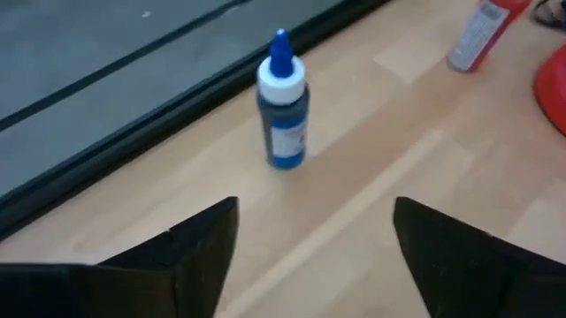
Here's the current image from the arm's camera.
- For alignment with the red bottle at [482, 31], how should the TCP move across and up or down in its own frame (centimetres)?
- Right: 16.1 cm / up: 7.8 cm
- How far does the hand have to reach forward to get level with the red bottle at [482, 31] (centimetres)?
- Approximately 17.5 cm
